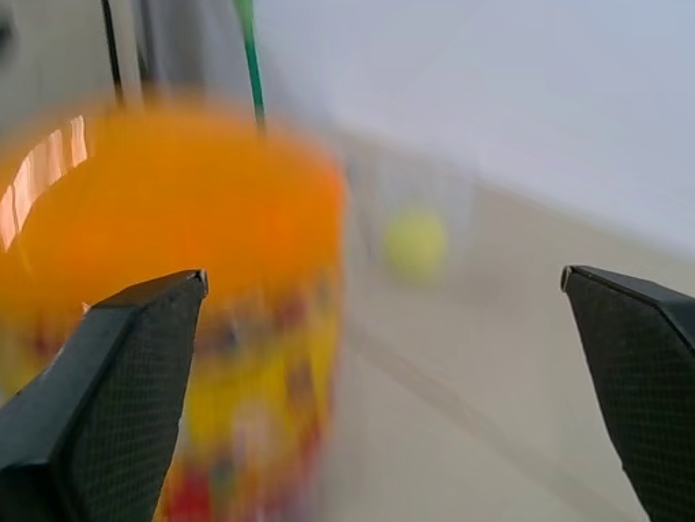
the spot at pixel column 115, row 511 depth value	2.6 inches
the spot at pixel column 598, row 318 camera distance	3.6 inches
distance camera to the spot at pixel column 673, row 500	2.7 inches
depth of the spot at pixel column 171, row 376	3.4 inches
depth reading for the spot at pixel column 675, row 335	2.7 inches
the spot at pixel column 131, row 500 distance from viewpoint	2.8 inches
